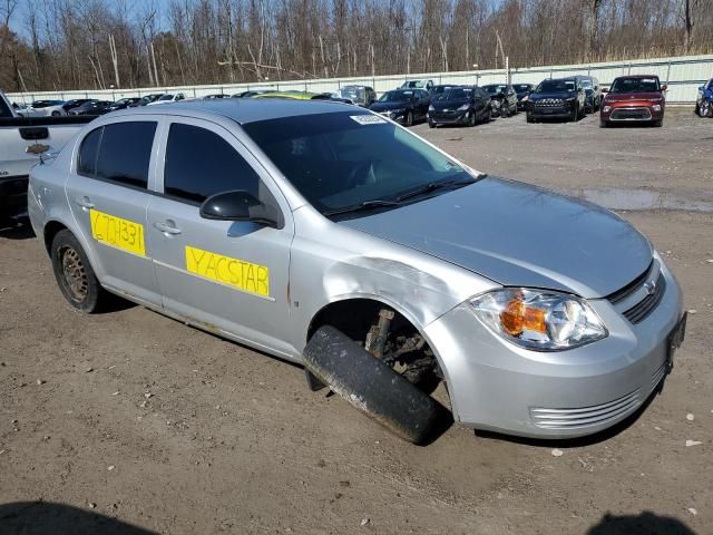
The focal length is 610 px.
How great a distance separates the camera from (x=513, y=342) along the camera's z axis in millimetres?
2621

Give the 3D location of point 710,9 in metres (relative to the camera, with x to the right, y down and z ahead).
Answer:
(26.29, -19.17, 45.22)

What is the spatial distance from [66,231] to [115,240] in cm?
88

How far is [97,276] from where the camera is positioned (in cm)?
470

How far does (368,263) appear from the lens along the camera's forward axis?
296 cm

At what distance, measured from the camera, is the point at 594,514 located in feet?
8.61

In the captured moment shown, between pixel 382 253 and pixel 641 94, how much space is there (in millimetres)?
20327

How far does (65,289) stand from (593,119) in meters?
23.7

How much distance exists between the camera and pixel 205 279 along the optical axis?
373cm

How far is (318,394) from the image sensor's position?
12.1ft

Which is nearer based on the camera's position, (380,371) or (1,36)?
(380,371)

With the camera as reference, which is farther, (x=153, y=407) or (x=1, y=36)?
(x=1, y=36)

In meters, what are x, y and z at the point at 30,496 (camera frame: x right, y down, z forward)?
(-1.54, 1.08, 2.88)

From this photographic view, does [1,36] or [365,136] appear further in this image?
[1,36]

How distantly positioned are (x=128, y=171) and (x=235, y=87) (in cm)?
5037

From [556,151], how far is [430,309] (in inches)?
525

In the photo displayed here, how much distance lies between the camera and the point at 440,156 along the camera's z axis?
4.36m

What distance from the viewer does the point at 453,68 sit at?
6425 centimetres

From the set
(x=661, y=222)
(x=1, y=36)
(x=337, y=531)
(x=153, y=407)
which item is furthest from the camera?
(x=1, y=36)

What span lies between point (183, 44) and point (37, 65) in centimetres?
1751

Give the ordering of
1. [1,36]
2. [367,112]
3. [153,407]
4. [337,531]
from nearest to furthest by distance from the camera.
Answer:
[337,531], [153,407], [367,112], [1,36]

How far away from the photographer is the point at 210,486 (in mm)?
2906

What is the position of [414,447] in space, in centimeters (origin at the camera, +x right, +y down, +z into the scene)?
(30, 93, 313)
